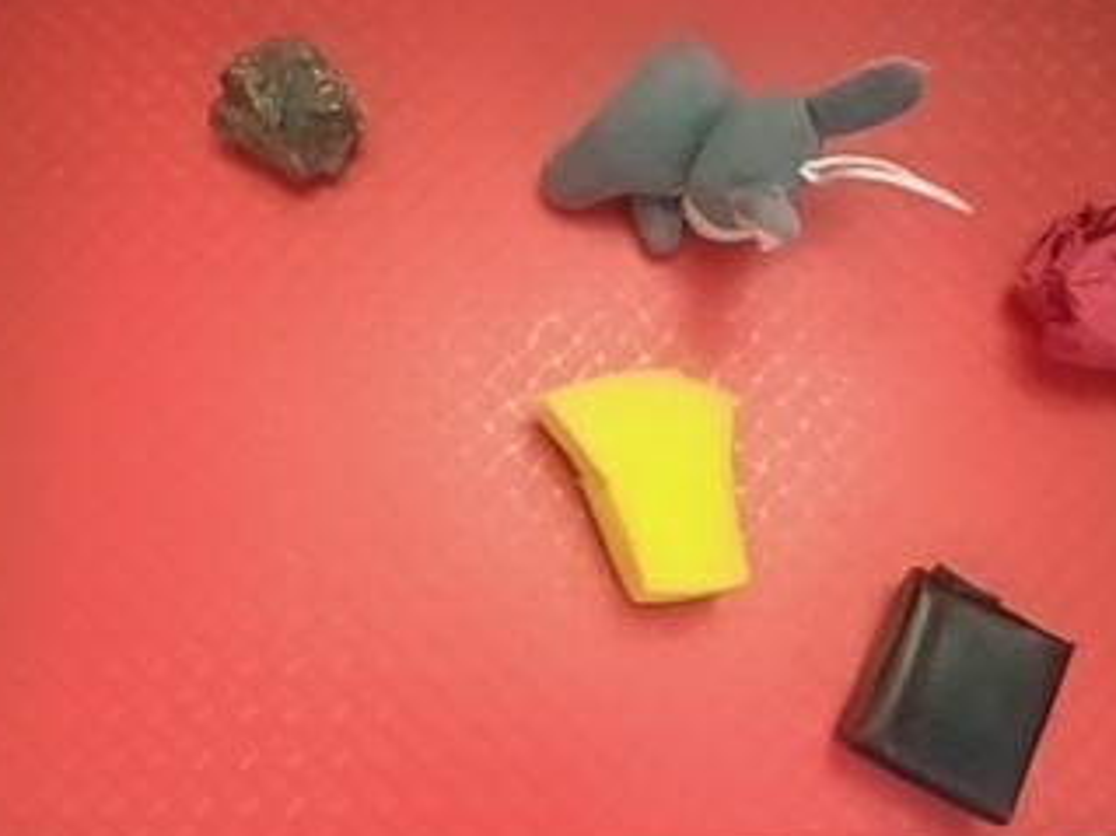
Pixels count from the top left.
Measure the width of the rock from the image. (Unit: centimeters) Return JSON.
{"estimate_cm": 3.7}
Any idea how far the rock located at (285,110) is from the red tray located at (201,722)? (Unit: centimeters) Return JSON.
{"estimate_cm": 15.3}
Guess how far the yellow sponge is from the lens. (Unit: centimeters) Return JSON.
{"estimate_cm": 26.0}
